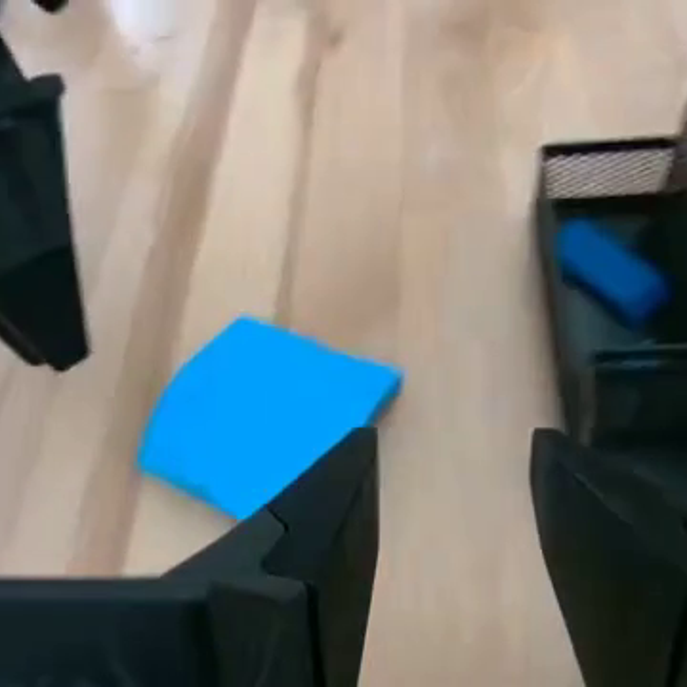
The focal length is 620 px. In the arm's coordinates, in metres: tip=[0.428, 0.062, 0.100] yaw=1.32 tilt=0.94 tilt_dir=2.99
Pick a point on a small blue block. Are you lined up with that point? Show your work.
Small blue block: pixel (268, 397)
Going straight down, the gripper lands at: (467, 582)
Error right in the picture ≈ -0.068 m
Error up in the picture ≈ 0.062 m
Picture right, in the arm's axes = (cos(yaw), sin(yaw)) = (cos(1.32), sin(1.32)) = (0.248, 0.969)
Picture up, in the arm's axes = (-sin(yaw), cos(yaw)) = (-0.969, 0.248)
Move = error right × picture right + error up × picture up = -0.068 × (0.248, 0.969) + 0.062 × (-0.969, 0.248) = (-0.077, -0.051) m
Goal = tip + move = (0.428, 0.062) + (-0.077, -0.051) = (0.351, 0.011) m
Distance to move = √((-0.077)² + (-0.051)²) = 0.092 m
Lined up (within 0.02 m)? 0.092 ≥ 0.02, so no
